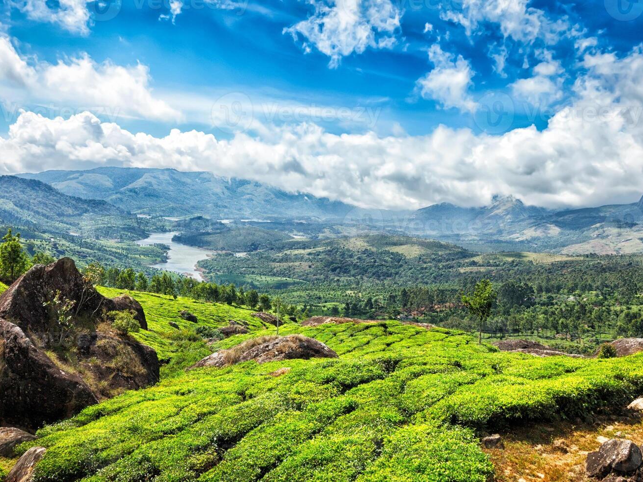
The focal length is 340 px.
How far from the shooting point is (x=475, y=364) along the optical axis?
2773cm

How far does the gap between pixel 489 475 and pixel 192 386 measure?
2537 cm

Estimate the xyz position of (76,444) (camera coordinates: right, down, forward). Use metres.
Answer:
(-14.36, 12.04, 20.65)

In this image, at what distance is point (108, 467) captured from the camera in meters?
18.5

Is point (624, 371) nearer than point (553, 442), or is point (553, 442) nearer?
point (553, 442)

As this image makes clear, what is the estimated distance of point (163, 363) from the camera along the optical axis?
5293 cm

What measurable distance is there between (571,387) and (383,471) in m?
12.1

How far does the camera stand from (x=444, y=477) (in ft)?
44.5

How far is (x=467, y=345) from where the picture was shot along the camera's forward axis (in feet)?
199

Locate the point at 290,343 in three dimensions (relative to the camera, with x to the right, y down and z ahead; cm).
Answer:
(-346, 1196, 3972)

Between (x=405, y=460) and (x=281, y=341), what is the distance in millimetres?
27406

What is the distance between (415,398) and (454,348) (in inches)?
1223

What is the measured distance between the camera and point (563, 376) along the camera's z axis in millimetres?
22299

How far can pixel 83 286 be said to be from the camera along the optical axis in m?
39.7

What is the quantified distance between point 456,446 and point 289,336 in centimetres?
2816

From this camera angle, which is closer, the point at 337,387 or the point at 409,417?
the point at 409,417

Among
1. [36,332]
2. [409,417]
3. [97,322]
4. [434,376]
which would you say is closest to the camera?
[409,417]

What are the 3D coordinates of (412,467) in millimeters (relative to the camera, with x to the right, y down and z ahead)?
(3913, 9748, 14489)

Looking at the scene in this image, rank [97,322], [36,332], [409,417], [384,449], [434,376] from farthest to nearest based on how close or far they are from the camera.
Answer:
[97,322]
[36,332]
[434,376]
[409,417]
[384,449]

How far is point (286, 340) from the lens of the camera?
40.7 m

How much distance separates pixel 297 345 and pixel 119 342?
19036mm

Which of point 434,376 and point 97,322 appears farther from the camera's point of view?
point 97,322

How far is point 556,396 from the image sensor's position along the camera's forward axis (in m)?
18.3
